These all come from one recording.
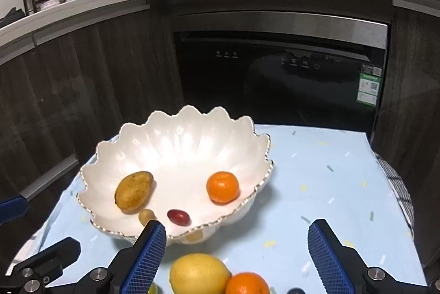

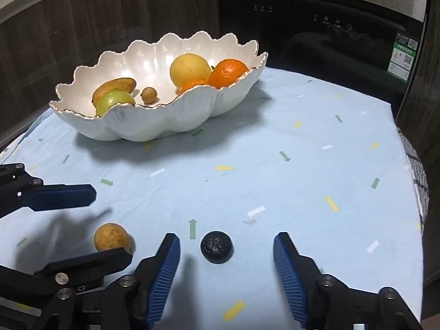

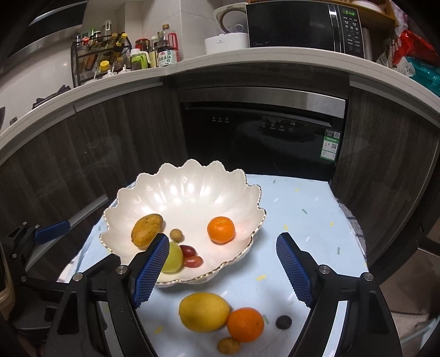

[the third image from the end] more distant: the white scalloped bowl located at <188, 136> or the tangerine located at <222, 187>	The white scalloped bowl
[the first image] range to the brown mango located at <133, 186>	32.8 cm
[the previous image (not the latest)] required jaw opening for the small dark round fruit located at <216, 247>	2.2 cm
